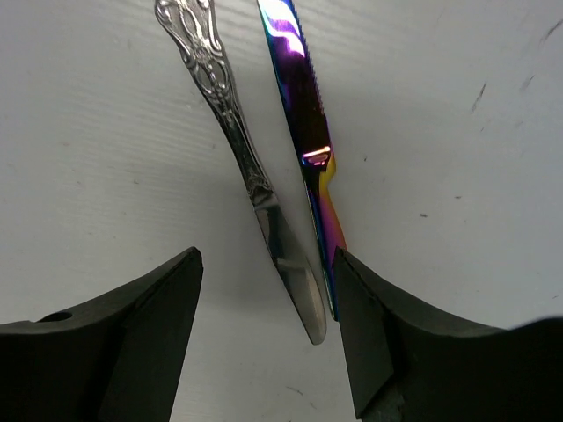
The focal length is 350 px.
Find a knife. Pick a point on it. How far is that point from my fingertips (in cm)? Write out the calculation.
Where the fingertips would meet: pixel (267, 254), depth: about 14.9 cm
Knife: pixel (294, 70), depth: about 16.7 cm
Ahead = object depth - fingertip depth = 16.7 - 14.9 = 1.8 cm
Right of the fingertips: about 1.2 cm
Down from the fingertips: about -8.7 cm
Straight-line distance = sqrt(ahead^2 + right^2 + down^2) = sqrt(1.8^2 + 1.2^2 + (-8.7)^2) = 9.0 cm
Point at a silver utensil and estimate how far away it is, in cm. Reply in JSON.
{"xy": [188, 19], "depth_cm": 15.8}
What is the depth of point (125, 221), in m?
0.199
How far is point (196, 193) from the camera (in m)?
0.194
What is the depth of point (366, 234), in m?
0.209
